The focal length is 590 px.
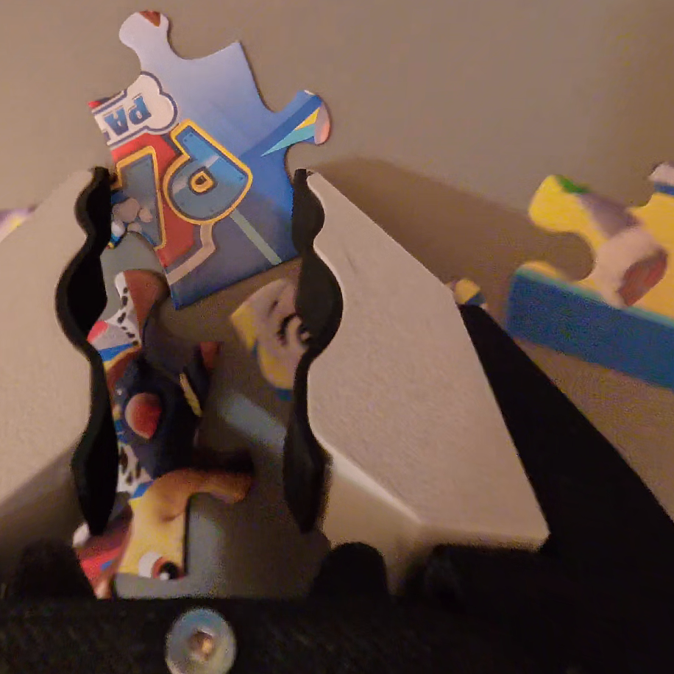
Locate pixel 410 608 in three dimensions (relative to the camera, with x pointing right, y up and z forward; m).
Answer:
(0.005, -0.023, 0.060)

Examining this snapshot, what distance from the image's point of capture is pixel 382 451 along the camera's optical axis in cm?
7.7

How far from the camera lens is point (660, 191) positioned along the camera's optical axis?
0.17 metres

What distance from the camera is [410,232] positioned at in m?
0.16

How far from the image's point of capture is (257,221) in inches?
5.85

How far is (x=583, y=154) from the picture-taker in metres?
0.17

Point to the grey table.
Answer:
(499, 34)

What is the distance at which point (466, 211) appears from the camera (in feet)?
0.53

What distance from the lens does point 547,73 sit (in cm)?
16.4

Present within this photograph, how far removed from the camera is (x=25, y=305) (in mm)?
85
